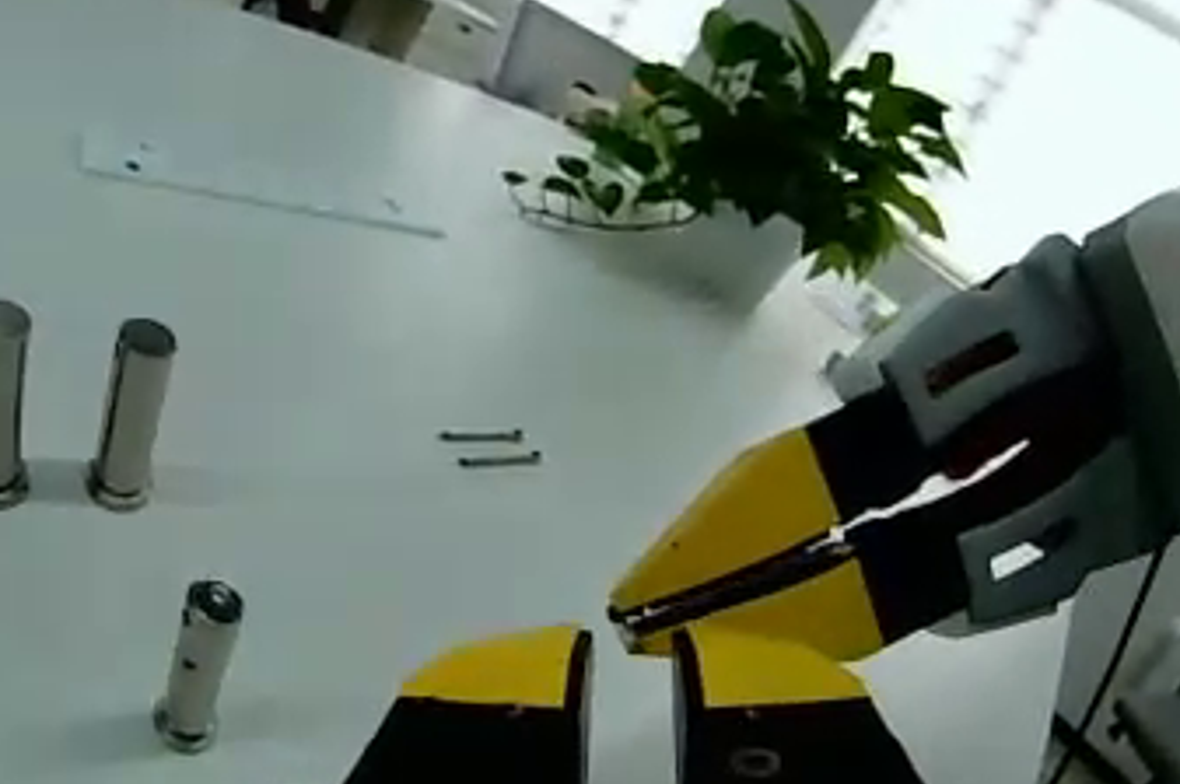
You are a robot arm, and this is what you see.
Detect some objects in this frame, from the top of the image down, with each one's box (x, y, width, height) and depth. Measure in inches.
1. metal cylinder: [88, 318, 87, 193], 7.9 in
2. metal cylinder: [154, 581, 91, 171], 5.7 in

